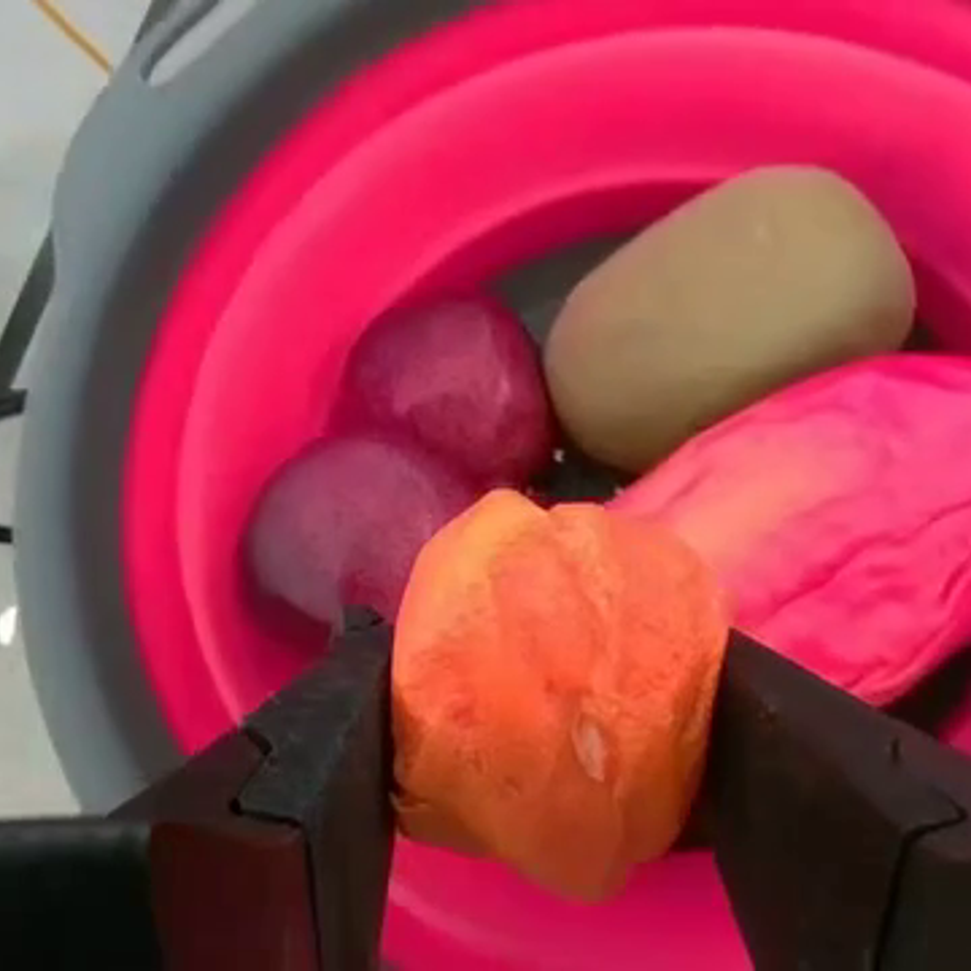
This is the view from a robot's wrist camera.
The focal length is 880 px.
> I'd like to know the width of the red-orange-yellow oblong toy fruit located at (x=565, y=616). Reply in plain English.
3.3 centimeters, roughly.
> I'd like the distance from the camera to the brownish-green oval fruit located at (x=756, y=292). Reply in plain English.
Estimated at 15.5 centimeters.
